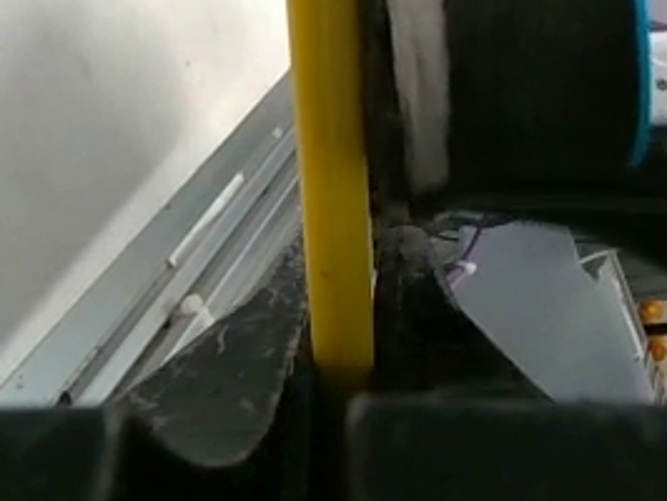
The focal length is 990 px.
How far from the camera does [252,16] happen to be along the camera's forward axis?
0.509 metres

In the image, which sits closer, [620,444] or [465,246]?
[620,444]

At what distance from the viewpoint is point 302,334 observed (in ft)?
0.327

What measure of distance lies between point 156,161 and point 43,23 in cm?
7.8

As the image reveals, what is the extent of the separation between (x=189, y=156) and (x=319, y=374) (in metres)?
0.365

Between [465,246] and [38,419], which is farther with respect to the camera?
[465,246]

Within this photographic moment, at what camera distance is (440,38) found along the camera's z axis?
70mm

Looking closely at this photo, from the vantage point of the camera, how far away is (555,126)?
7.3cm

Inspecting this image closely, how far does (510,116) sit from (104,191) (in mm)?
344

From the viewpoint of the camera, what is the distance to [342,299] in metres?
0.090

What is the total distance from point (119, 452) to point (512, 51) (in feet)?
0.135

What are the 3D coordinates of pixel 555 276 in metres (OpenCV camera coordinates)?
(0.191, 0.022, 0.843)

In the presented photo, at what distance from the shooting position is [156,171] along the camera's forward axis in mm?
430

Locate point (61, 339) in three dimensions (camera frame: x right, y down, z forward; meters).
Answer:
(-0.099, 0.031, 0.374)

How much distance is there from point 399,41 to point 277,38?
466 millimetres

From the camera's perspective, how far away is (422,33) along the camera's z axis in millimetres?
70

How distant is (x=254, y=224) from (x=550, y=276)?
0.409 meters

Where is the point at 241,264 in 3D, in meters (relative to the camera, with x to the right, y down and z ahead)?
(-0.043, 0.005, 0.477)

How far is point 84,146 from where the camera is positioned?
394mm

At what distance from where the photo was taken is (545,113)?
0.072m
